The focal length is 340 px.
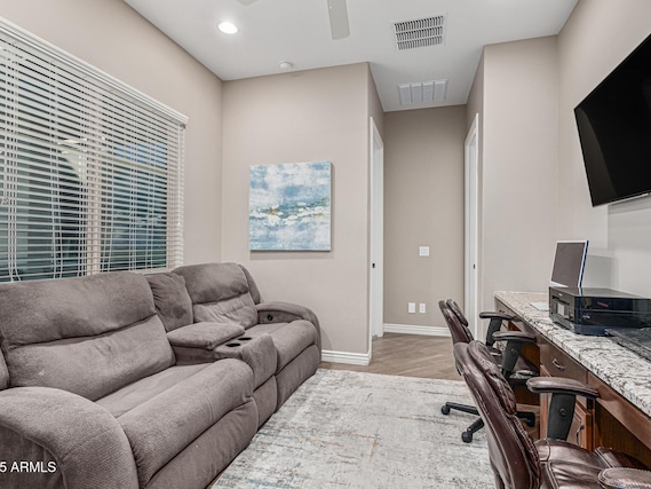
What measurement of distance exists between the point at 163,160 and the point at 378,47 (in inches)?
87.4

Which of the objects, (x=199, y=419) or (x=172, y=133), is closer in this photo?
(x=199, y=419)

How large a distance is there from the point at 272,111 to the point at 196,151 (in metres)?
0.93

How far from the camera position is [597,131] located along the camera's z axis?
79.7 inches

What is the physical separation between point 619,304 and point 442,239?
303 centimetres

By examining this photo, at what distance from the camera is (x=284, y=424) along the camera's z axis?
2308mm

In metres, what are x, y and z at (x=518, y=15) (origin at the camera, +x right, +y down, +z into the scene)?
(1.55, -1.83, 2.68)

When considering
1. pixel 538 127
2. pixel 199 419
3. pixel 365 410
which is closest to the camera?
pixel 199 419

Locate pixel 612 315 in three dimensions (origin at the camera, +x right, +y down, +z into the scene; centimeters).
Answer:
(135, 33, 155)

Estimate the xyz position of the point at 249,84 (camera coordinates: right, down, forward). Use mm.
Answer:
(-833, -1783, 3864)

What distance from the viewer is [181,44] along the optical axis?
323 centimetres

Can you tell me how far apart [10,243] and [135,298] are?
0.68 meters

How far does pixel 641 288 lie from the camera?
1.77 m

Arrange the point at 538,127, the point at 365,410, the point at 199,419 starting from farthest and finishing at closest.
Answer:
1. the point at 538,127
2. the point at 365,410
3. the point at 199,419

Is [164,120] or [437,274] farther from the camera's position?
[437,274]

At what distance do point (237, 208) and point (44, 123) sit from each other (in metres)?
1.93

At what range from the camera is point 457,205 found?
449cm

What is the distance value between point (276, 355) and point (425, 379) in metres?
1.45

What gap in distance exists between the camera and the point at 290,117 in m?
3.70

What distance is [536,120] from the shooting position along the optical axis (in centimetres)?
294

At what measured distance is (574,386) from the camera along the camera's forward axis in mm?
1186

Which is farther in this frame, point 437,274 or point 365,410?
point 437,274

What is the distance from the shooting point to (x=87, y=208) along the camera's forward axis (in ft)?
7.91
